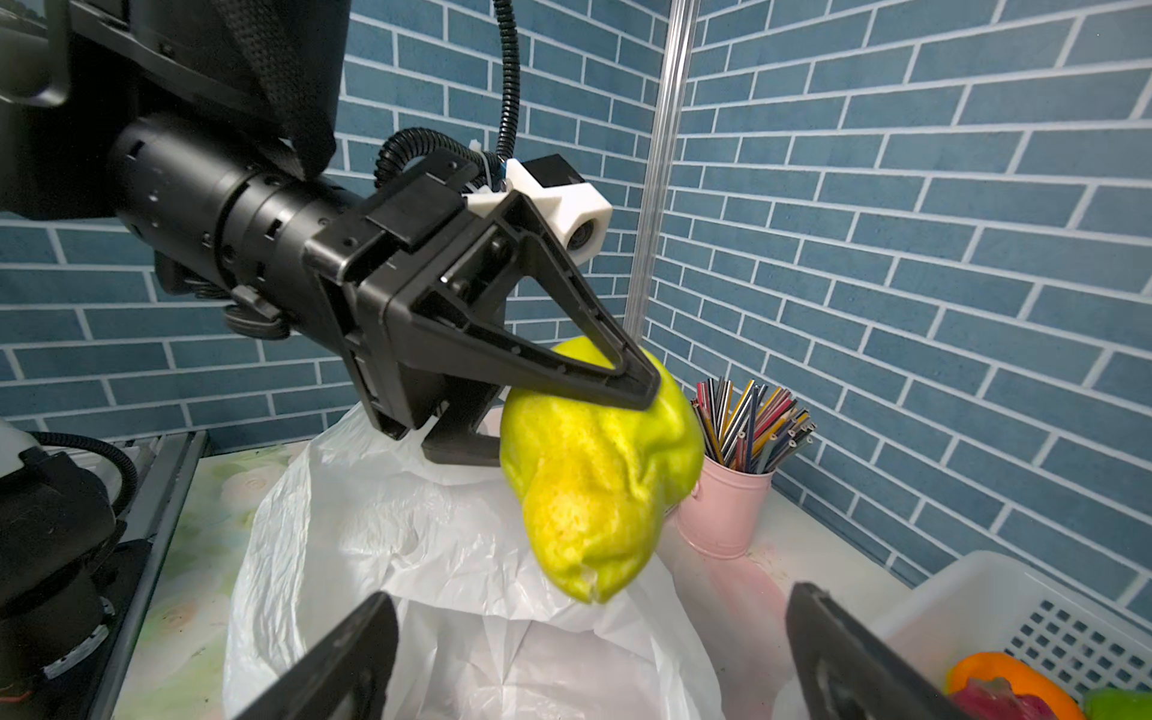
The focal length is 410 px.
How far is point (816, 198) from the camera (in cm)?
55.4
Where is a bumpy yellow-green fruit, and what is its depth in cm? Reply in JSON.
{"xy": [599, 474], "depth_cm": 10.7}
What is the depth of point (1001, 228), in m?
0.41
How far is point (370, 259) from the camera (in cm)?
11.6
